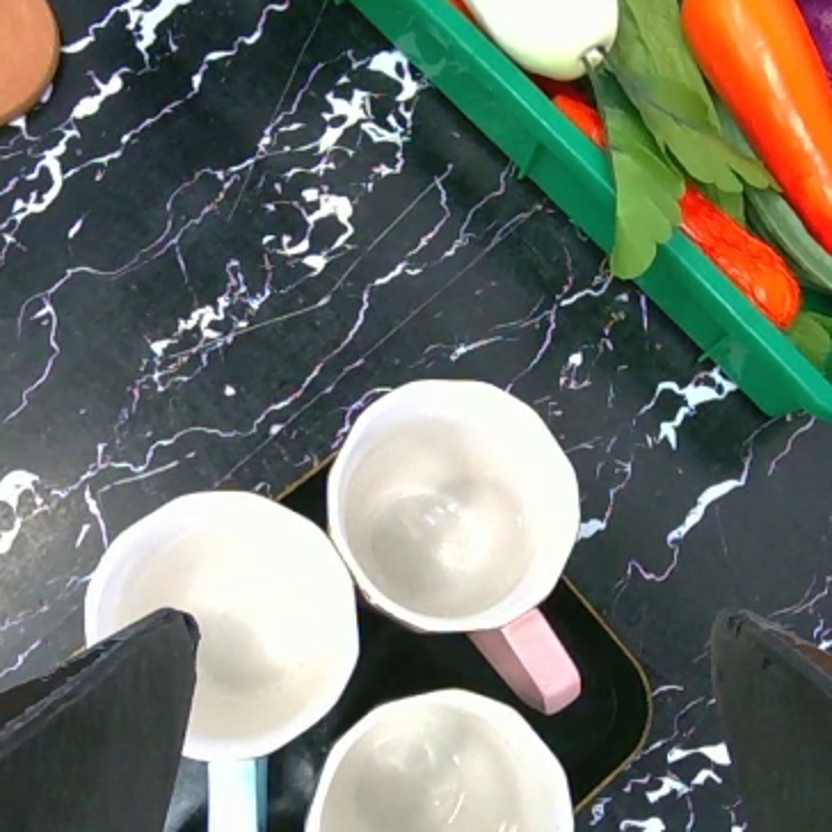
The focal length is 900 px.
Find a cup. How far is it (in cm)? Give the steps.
Location: (453, 488)
Edge pixels: (337, 546), (572, 546)
Span in the image = 572 - 337 = 235 px
Actual span: about 7.6 cm
Distance from the camera = focal length * actual span / span in the image = 900 * 7.6 / 235 = 29.1 cm
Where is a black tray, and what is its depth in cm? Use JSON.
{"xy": [597, 734], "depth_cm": 39.8}
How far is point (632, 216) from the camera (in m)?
0.362
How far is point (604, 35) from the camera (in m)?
0.377
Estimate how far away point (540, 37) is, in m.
0.376
